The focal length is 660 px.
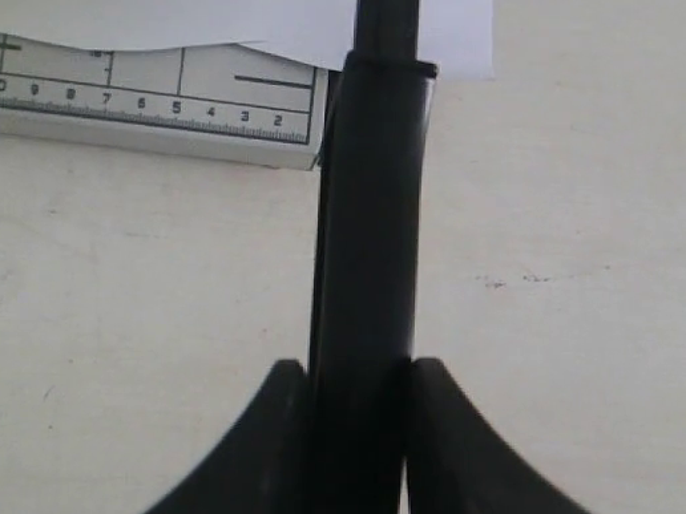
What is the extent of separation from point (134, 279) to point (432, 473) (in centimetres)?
20.1

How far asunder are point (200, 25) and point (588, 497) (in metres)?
0.233

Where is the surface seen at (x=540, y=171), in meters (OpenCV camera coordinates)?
(0.081, -0.035, 0.268)

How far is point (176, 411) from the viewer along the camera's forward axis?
0.850ft

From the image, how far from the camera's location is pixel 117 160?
0.263 meters

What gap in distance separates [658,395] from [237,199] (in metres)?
0.186

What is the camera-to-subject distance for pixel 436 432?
88mm

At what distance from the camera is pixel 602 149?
270 millimetres

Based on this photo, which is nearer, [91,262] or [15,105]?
[15,105]

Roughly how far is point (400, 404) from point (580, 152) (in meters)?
0.200

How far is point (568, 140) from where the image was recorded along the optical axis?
26.9 centimetres

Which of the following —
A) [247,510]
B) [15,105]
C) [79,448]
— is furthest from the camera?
[79,448]

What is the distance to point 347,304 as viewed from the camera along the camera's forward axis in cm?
10.8

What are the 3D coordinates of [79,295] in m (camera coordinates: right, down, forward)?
(-0.103, 0.015, 0.260)

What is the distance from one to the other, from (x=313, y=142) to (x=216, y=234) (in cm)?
5.8

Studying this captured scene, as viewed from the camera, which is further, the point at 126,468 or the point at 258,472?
the point at 126,468

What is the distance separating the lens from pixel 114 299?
261mm

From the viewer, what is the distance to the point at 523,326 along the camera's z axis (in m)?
0.265

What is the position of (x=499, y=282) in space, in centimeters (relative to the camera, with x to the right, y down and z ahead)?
(6.3, 1.0, 26.6)

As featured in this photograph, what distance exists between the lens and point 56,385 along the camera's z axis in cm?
25.7

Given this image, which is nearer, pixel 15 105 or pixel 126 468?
pixel 15 105

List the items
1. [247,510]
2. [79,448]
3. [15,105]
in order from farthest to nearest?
[79,448] > [15,105] > [247,510]

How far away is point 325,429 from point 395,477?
0.015 metres
